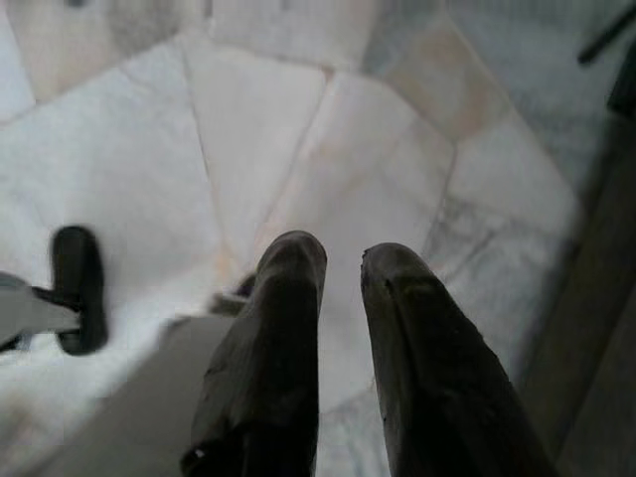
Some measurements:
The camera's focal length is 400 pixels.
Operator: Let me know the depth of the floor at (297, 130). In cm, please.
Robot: around 64.2 cm
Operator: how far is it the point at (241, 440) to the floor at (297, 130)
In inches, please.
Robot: around 23.6 in
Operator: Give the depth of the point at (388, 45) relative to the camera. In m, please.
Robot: around 0.652 m
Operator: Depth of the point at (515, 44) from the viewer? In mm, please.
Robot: around 670 mm
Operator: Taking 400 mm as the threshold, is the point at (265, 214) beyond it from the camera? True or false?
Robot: true
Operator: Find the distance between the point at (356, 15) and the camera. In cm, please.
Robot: around 64.6 cm
